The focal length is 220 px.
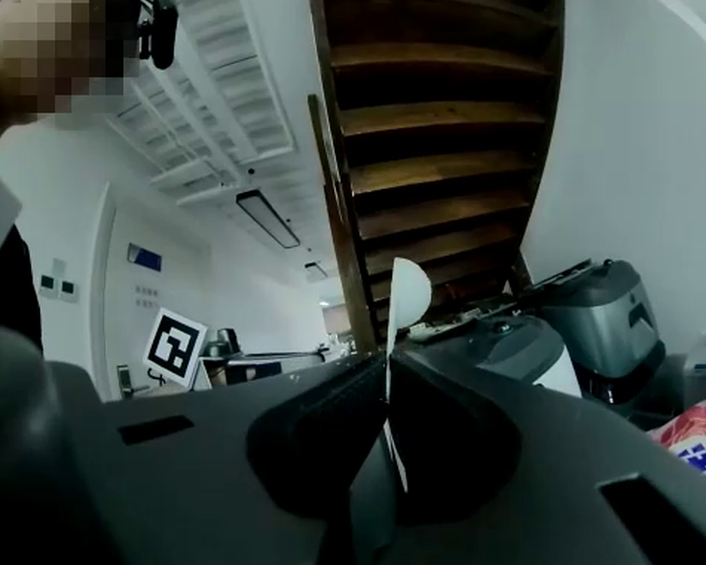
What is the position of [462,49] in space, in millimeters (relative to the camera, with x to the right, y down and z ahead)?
(458, -1021, 588)

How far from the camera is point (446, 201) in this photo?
120.0 centimetres

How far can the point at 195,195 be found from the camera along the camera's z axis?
61.42 inches

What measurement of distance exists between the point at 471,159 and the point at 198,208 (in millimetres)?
2271

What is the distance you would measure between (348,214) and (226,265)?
5.731ft

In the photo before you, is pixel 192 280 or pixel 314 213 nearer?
pixel 192 280

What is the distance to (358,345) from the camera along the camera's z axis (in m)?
1.593

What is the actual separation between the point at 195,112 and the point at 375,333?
179.8 centimetres

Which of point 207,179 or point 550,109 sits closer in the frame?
point 550,109

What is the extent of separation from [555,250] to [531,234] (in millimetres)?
231

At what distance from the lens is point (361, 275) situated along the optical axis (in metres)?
1.409

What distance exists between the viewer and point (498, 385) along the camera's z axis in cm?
6.2

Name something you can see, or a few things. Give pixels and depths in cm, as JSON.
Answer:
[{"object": "wooden stair", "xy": [430, 85], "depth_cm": 72.2}]

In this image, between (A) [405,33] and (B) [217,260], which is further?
(B) [217,260]

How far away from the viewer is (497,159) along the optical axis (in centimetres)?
98.5

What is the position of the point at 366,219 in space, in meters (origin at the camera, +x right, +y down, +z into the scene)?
(0.070, -0.352, 1.220)

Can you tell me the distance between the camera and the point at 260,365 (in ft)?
0.771

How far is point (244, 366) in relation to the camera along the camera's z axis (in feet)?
0.756
